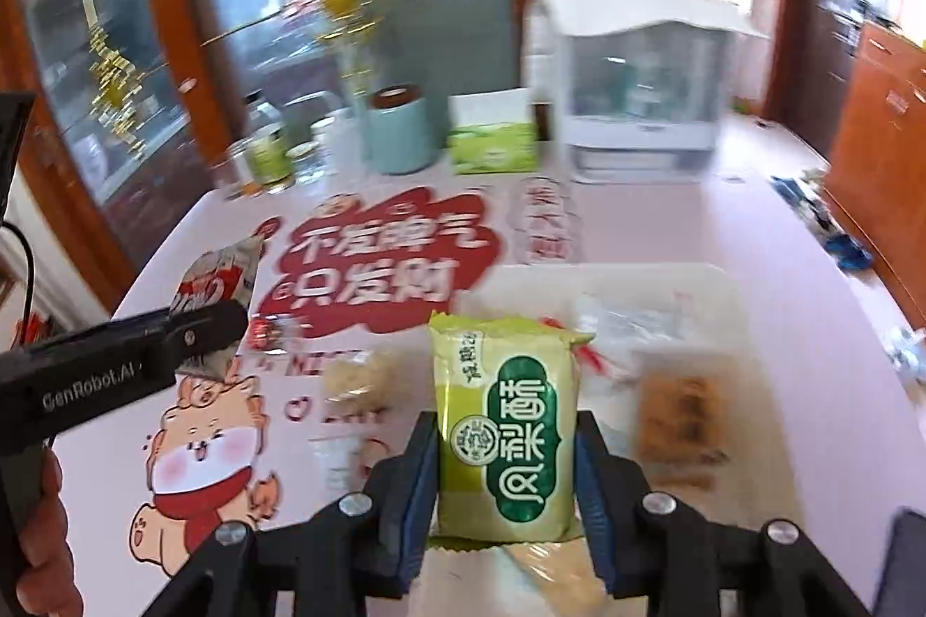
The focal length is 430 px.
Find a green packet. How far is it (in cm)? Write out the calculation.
Pixel: (505, 378)
Edge pixels: (438, 427), (573, 434)
Apparent size = √((573 - 438)² + (434 - 427)²) = 135 px
True size ≈ 3.4 cm
Distance = focal length · true size / apparent size = 430 · 3.4 / 135 = 10.8 cm
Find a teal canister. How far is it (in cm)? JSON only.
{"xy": [400, 139], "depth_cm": 62.4}
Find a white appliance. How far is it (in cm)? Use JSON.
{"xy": [644, 56], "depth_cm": 46.8}
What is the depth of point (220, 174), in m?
0.672
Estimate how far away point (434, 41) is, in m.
0.613
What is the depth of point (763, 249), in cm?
48.9
